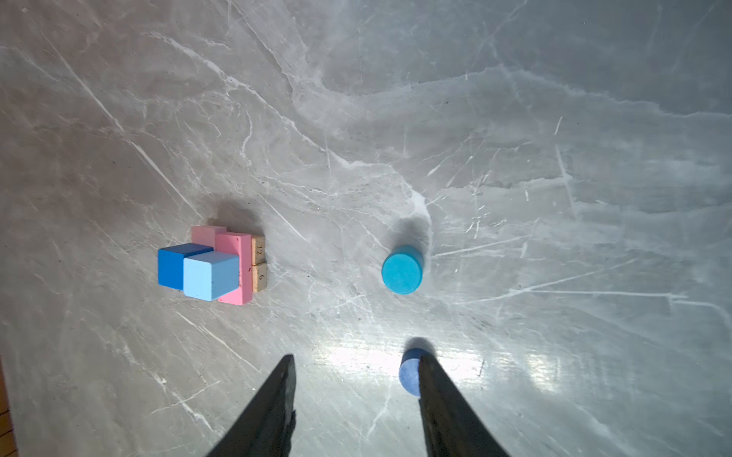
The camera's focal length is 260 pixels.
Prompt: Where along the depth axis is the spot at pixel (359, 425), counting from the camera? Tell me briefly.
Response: 24.1 cm from the camera.

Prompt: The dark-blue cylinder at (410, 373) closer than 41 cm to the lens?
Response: yes

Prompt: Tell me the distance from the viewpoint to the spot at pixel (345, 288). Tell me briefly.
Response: Approximately 23.5 cm.

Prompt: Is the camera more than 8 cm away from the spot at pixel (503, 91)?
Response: yes

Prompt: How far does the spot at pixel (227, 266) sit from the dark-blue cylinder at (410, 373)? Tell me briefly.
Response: Just about 17.2 cm.

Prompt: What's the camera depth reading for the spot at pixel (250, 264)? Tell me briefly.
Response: Looks like 24.4 cm.

